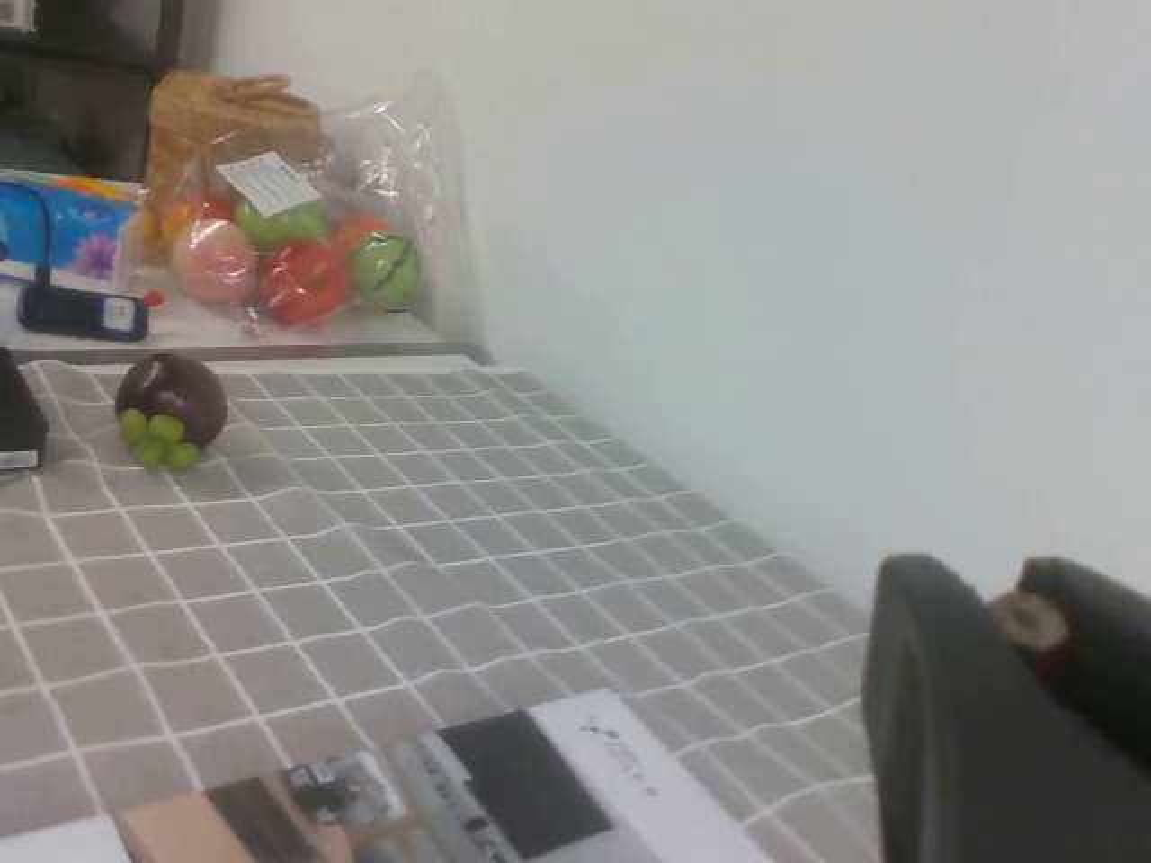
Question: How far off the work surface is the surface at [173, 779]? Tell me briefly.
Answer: Measured up from the work surface, the surface at [173, 779] is at 0.0 cm.

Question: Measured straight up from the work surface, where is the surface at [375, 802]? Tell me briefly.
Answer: The surface at [375, 802] is 2.1 cm above the work surface.

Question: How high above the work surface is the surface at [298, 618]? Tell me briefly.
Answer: The surface at [298, 618] is 0.0 cm above the work surface.

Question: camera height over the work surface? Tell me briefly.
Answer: The camera is 32.7 cm above the work surface.

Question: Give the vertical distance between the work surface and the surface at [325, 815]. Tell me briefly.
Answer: Measured up from the work surface, the surface at [325, 815] is at 2.1 cm.

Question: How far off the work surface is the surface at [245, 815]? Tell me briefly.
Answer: The surface at [245, 815] is 2.1 cm above the work surface.

